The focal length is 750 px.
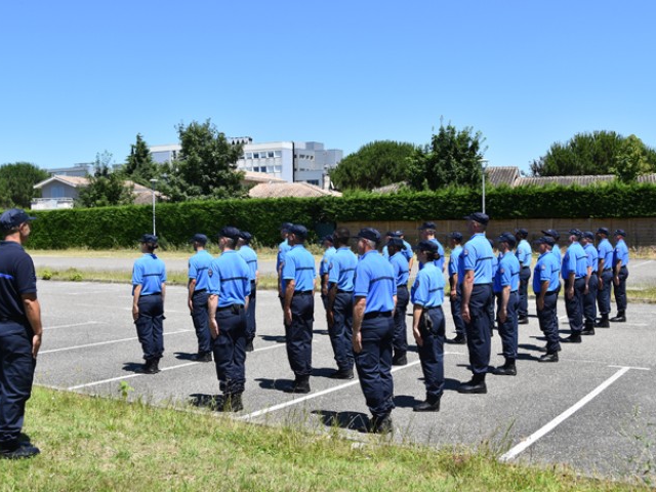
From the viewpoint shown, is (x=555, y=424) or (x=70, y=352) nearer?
(x=555, y=424)

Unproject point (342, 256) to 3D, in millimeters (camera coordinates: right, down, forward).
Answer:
(185, 135, 9425)

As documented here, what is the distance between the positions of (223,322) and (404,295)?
4.11m

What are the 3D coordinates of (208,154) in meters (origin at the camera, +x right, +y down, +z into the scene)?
(-9.57, -7.35, 59.94)

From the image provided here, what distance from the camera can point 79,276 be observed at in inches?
1105

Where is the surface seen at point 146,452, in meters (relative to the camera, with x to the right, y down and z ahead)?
(-1.50, 1.70, 6.14)

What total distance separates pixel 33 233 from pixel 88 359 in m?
48.2

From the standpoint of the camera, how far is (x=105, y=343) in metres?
12.9

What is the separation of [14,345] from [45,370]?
499 centimetres

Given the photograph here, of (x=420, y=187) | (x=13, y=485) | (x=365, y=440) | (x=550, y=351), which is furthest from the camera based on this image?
(x=420, y=187)

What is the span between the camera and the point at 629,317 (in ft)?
54.5

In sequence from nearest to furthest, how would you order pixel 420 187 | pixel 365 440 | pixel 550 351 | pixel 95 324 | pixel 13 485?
pixel 13 485 < pixel 365 440 < pixel 550 351 < pixel 95 324 < pixel 420 187

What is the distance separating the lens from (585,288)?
43.4 ft

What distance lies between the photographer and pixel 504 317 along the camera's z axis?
10089 millimetres

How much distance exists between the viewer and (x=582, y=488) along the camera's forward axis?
5432 millimetres

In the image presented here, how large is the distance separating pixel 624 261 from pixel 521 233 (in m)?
3.29

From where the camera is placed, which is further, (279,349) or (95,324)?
(95,324)

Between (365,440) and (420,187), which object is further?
(420,187)

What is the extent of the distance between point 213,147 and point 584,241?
49.1 m

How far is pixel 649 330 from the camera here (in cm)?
1447

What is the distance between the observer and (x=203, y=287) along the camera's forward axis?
10.4m

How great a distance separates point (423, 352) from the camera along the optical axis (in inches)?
315

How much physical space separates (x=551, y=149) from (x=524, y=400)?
245 ft
